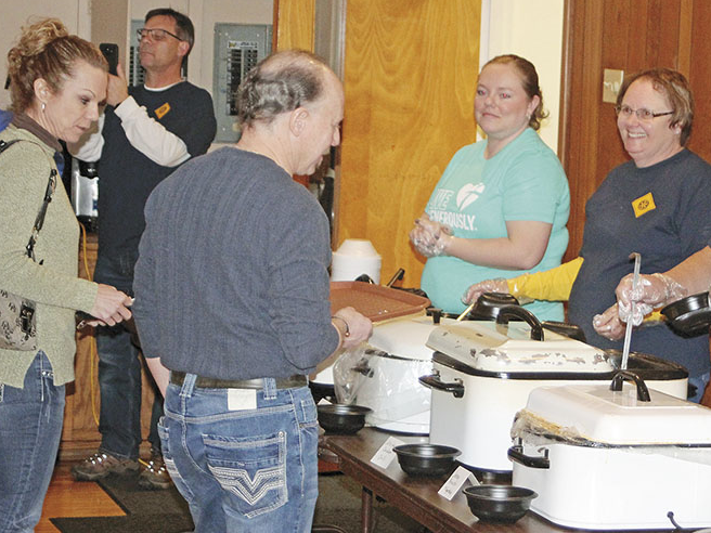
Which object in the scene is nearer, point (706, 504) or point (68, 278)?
point (706, 504)

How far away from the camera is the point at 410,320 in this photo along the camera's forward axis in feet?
9.60

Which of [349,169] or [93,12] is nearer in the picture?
[349,169]

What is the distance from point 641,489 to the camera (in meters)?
2.01

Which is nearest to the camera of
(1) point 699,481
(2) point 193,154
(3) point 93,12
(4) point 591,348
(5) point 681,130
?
(1) point 699,481

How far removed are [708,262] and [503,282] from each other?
0.65 m

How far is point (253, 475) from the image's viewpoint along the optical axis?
2.20 metres

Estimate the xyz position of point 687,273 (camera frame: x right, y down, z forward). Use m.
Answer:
(0.75, 0.02, 2.88)

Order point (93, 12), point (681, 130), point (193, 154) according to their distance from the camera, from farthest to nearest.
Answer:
1. point (93, 12)
2. point (193, 154)
3. point (681, 130)

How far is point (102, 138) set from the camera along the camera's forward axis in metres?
5.09

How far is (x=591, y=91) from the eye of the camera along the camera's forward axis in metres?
5.03

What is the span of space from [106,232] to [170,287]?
269 centimetres

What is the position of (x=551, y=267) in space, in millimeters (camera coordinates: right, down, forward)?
(560, 2, 3673)

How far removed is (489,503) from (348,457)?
63 centimetres

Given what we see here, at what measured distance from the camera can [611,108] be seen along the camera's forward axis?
4.90 metres

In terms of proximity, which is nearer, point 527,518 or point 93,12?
point 527,518

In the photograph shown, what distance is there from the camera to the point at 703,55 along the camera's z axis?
4.31 metres

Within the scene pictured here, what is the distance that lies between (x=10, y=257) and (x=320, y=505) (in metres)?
2.37

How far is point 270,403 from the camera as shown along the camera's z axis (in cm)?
221

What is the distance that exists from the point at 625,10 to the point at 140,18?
3.24 m

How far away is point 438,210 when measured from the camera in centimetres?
375

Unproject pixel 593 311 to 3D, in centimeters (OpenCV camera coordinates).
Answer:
(62, 12, 334)

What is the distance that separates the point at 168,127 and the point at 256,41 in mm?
2577
